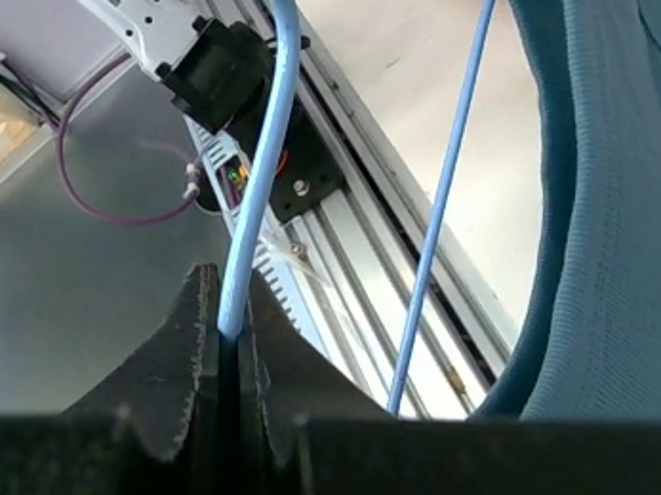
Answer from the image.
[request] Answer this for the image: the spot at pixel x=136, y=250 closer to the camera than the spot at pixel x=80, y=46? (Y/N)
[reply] Y
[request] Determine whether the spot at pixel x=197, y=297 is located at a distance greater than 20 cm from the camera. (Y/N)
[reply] N
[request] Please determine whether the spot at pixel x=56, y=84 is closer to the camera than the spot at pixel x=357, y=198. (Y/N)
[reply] N
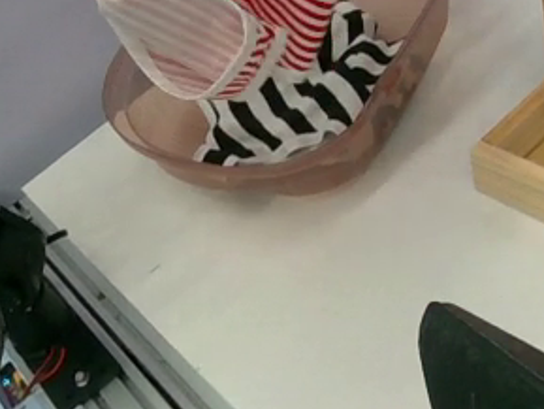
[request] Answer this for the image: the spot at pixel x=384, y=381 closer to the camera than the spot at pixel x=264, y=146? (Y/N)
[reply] Y
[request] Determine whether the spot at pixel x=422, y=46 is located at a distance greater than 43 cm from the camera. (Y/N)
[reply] Y
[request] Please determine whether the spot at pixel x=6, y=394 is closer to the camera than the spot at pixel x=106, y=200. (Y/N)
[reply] Y
